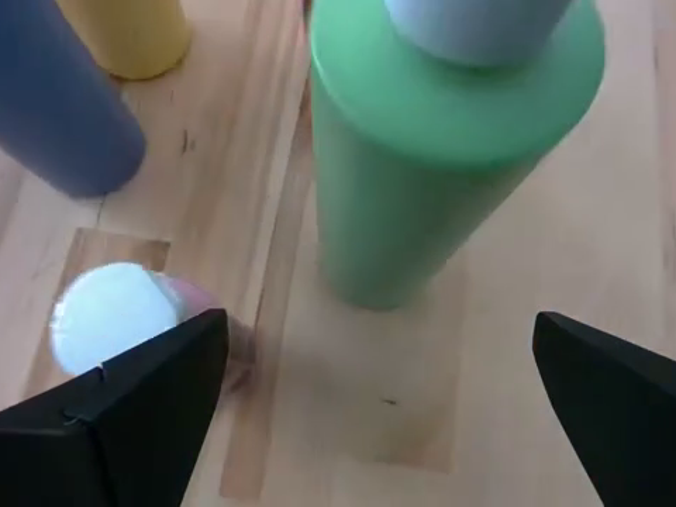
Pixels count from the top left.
farther from lens, the yellow bottle seen at 131,34 or the blue bottle seen at 17,92:
the yellow bottle
viewer distance to the green bottle seen at 426,155:
7 cm
range offset the point at 338,185 behind the point at 387,155:
2 cm
